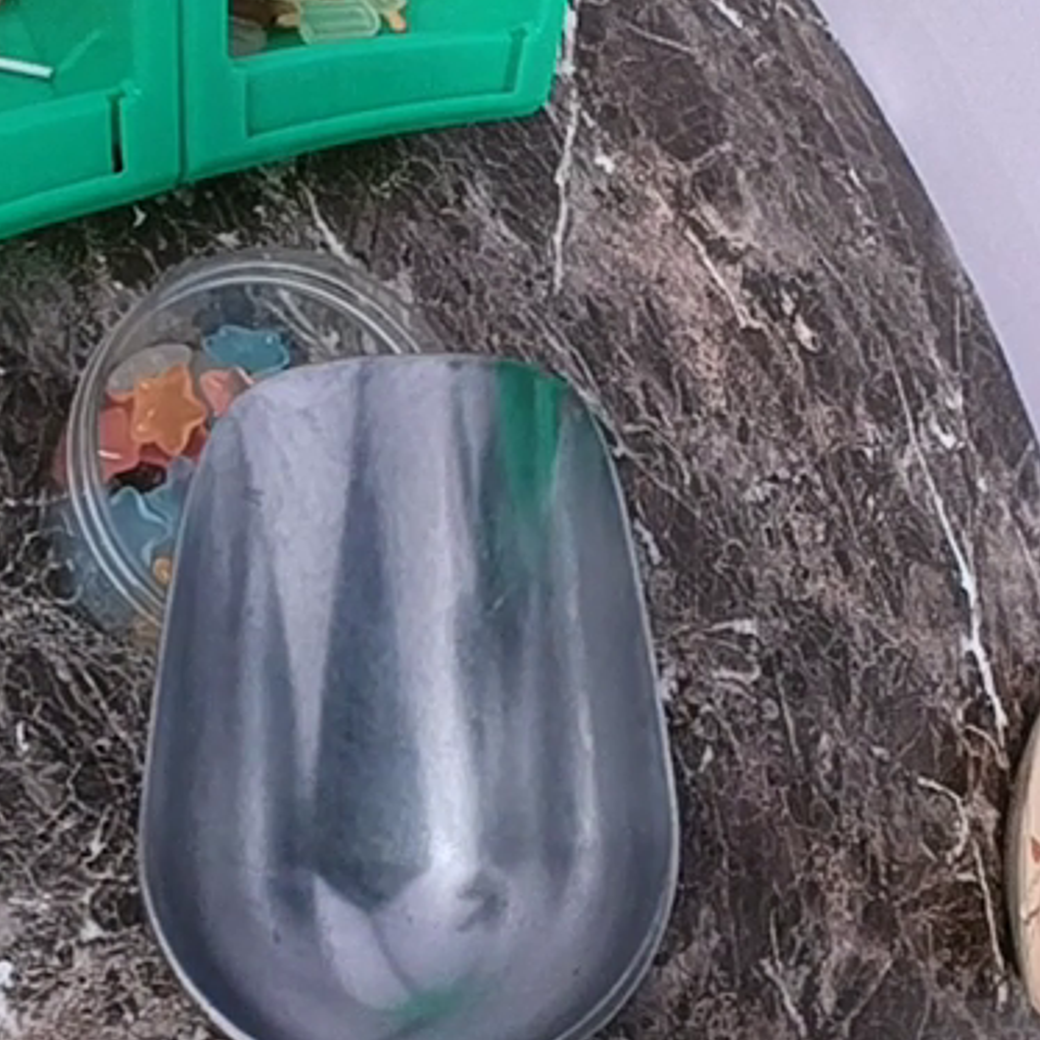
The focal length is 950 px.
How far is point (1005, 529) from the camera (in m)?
0.415
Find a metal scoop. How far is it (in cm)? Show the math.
Position in the image: (407, 824)
Edges: (143, 837), (677, 837)
Size in pixels = 677 - 143 = 534 px
Physical size ≈ 5.5 cm
Distance from the camera = focal length × physical size / size in pixels = 950 × 5.5 / 534 = 9.8 cm
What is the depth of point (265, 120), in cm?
20.4
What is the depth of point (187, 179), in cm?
20.4
